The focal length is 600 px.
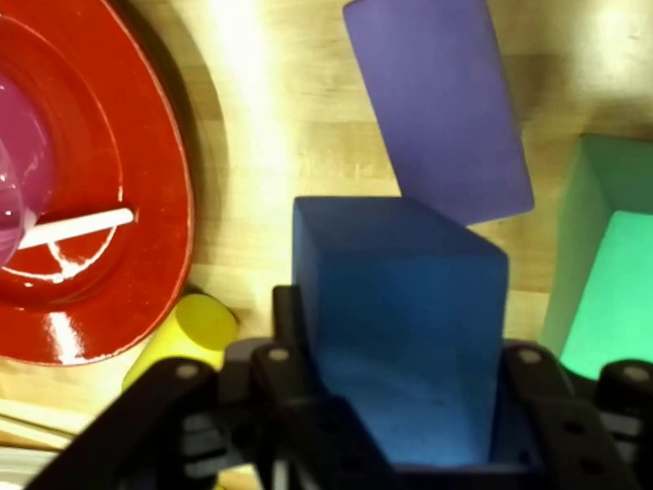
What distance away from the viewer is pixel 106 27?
9.78 inches

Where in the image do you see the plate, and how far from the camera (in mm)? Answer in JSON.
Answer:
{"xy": [155, 171], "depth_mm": 279}

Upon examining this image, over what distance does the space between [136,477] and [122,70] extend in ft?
0.70

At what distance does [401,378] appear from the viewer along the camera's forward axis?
126 mm

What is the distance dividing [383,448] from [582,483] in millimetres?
50

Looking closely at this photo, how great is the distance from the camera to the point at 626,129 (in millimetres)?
244

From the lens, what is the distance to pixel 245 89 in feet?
0.88

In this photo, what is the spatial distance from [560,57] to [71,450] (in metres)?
0.22

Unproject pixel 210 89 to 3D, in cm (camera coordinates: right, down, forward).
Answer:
(-5.4, -7.1, 27.3)

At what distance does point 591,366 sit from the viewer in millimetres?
209

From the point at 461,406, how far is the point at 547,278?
0.17m

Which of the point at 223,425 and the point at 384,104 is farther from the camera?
the point at 384,104

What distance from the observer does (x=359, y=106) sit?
26.2 cm

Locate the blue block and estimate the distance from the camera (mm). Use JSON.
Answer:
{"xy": [408, 351], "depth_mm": 124}

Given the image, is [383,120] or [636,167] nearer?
[383,120]

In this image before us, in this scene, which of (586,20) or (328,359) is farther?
(586,20)

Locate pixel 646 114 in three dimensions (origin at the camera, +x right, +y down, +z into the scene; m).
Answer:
(0.119, -0.049, 0.241)

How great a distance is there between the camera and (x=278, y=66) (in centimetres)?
26.2

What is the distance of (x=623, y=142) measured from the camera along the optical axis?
24.0 cm
